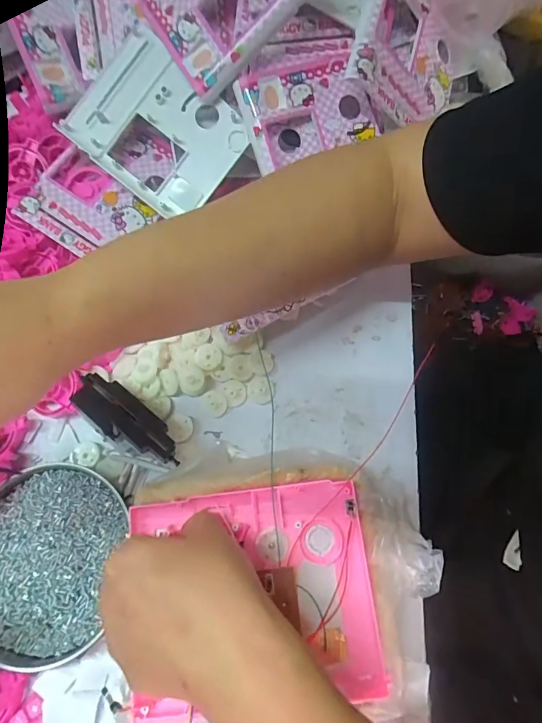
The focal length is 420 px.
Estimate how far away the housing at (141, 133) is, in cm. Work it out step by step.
Opposite edges: (99, 76), (224, 178)
Actual span ≈ 14.5 cm
Span in the image = √((224 − 99)² + (178 − 76)²) = 161 px
Depth = focal length × actual span / span in the image = 420 × 14.5 / 161 = 37.8 cm
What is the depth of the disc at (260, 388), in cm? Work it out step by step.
Opposite edges: (258, 375), (258, 404)
Actual span ≈ 2.5 cm
Span in the image = 404 − 375 = 29 px
Depth = focal length × actual span / span in the image = 420 × 2.5 / 29 = 36.2 cm
